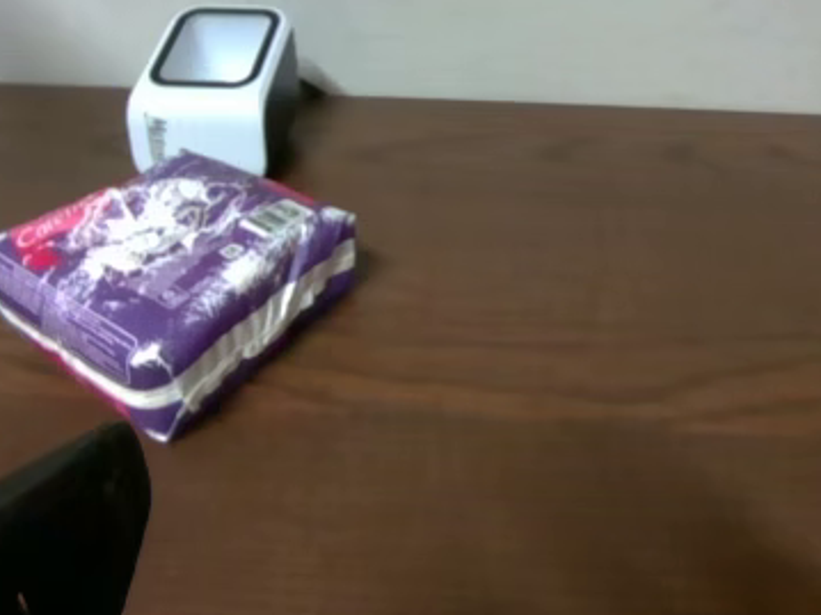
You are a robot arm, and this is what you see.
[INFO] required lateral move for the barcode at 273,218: left
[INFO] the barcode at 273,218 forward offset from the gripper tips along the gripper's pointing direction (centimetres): 24
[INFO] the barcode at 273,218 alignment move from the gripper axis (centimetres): 11 to the left, then 7 down
